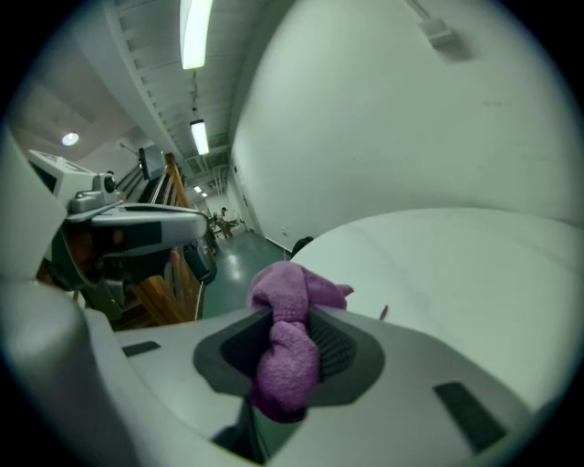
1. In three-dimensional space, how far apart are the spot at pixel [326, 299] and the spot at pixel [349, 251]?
It's about 208 millimetres.
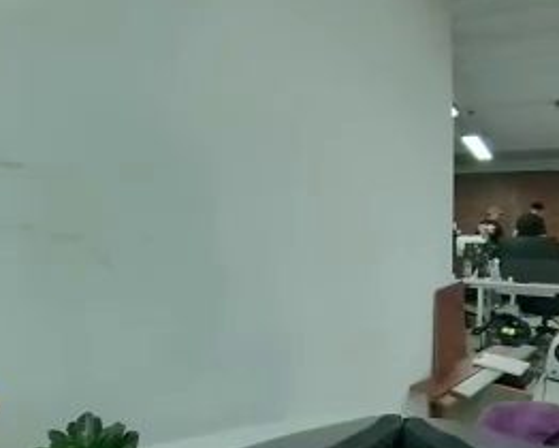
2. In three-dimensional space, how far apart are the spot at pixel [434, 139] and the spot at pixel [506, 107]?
It's about 2859 millimetres.
